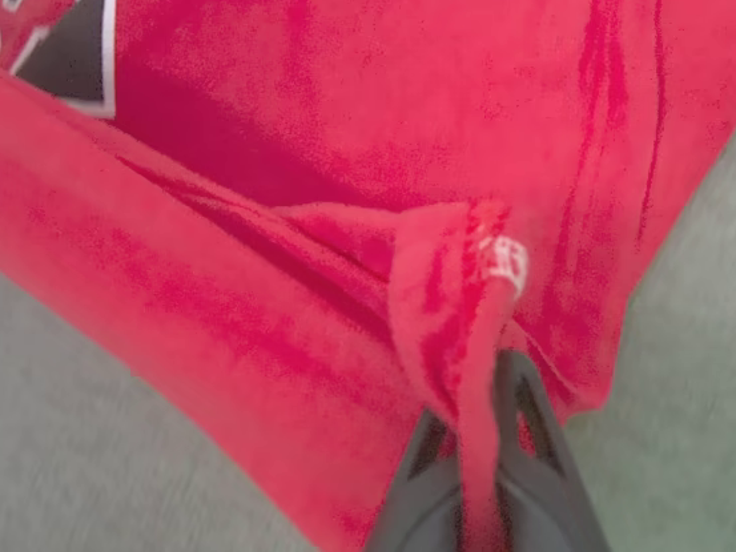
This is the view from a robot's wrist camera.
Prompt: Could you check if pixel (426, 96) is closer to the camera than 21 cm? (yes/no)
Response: Yes

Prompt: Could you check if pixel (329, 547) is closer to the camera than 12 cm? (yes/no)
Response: No

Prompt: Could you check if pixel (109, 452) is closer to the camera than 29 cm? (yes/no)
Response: Yes

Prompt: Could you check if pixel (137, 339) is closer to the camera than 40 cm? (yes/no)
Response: Yes

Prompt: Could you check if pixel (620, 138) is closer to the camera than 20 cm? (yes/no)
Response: Yes

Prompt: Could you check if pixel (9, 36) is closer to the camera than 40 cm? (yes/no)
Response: Yes

